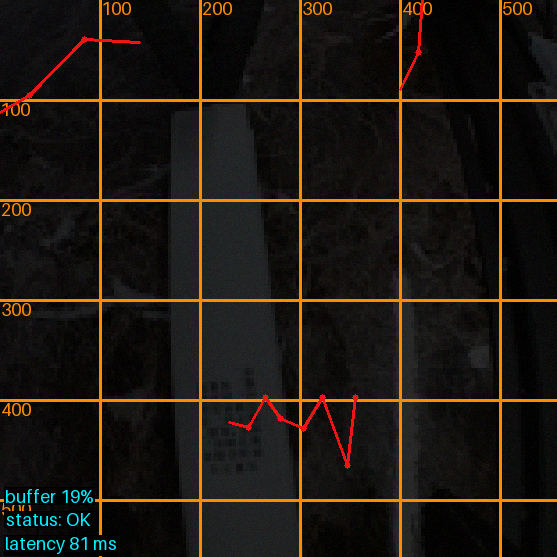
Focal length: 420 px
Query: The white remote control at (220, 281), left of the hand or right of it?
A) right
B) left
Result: B
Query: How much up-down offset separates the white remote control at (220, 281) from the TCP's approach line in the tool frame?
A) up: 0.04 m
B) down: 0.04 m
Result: A
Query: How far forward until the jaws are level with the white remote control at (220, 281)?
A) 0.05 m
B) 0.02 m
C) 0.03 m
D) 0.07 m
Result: A
